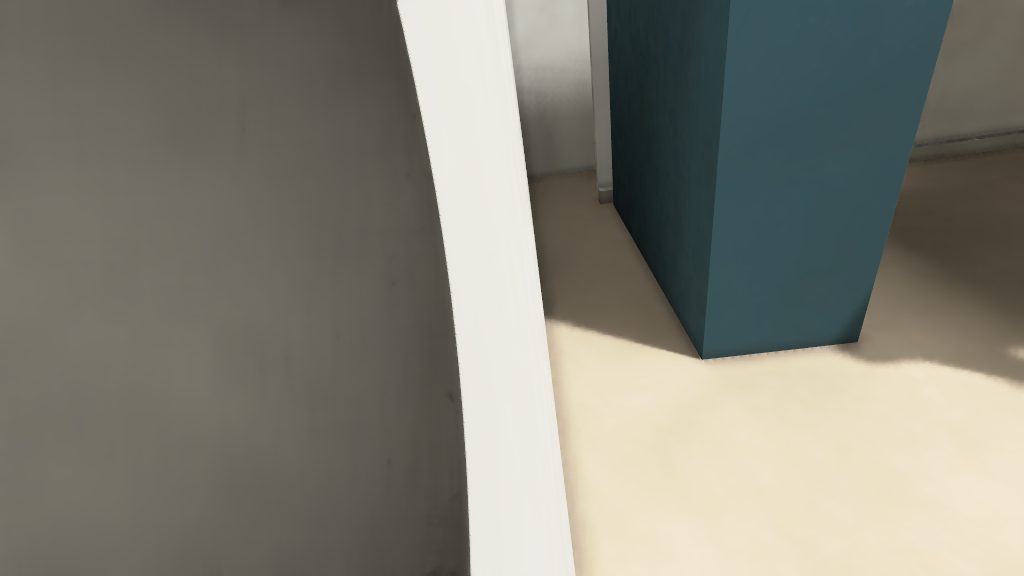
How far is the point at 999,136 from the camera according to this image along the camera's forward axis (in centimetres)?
189.1

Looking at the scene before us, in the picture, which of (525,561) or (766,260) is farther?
(766,260)

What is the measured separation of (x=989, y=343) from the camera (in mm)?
1000

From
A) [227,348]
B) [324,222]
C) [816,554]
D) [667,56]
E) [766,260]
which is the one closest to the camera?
[227,348]

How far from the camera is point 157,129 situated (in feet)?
0.44

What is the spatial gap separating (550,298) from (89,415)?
4.340 ft

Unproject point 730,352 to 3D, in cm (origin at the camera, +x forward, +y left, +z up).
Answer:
(107.1, -50.2, -14.8)

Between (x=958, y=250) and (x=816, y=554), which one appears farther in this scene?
(x=958, y=250)

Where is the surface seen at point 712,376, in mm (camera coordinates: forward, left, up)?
(1031, -444, -196)

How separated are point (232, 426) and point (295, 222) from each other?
9.2cm

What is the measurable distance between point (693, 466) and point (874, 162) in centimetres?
64.8

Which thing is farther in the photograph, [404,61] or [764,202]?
[764,202]

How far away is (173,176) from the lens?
0.453 feet

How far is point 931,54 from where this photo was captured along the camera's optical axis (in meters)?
0.77

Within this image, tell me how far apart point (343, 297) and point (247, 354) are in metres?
0.09

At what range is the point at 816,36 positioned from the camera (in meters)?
0.75

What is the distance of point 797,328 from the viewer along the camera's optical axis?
1039 millimetres

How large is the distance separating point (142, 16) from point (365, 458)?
8.07 inches

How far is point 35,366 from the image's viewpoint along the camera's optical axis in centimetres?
9.5

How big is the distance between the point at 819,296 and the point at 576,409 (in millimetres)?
574

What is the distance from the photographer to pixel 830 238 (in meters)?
0.93

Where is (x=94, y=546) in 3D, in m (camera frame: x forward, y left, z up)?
(0.102, 0.091, -0.057)

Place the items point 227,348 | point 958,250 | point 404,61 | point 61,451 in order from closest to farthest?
1. point 61,451
2. point 227,348
3. point 404,61
4. point 958,250
